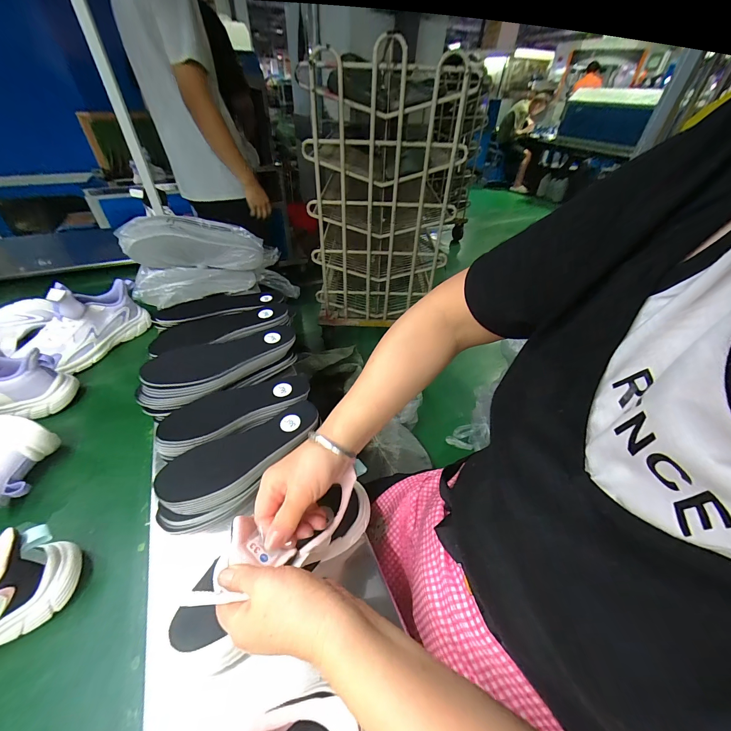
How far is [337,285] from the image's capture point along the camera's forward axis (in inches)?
66.15

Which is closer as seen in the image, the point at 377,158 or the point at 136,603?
the point at 136,603

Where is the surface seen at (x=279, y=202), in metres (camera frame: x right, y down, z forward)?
(-0.688, -1.301, 2.504)

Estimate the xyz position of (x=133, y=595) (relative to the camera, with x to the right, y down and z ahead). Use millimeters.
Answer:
(-264, 262, 357)

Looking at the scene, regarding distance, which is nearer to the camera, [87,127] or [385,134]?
[385,134]

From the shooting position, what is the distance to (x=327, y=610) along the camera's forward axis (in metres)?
0.21

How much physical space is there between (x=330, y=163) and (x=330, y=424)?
1.36 metres

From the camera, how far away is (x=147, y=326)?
722 millimetres

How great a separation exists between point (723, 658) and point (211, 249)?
33.45 inches

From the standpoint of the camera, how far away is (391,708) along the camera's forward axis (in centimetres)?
17.8

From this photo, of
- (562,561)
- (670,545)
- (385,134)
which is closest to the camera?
(670,545)

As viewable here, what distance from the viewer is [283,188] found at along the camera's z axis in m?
2.42

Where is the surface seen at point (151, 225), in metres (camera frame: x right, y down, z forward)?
(-0.447, -0.292, 0.657)

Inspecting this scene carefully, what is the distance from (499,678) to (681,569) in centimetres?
20.0

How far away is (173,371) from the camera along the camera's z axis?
0.48 m

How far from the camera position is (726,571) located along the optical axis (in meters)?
0.11

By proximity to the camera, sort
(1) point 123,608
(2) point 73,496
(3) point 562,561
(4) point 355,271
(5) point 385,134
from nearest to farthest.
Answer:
(3) point 562,561, (1) point 123,608, (2) point 73,496, (5) point 385,134, (4) point 355,271

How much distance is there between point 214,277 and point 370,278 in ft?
3.19

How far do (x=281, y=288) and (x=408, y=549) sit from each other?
731 mm

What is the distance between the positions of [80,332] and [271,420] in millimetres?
478

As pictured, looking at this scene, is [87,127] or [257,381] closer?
[257,381]

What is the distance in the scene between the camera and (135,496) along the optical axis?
43.4 cm

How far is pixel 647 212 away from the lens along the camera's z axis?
198mm
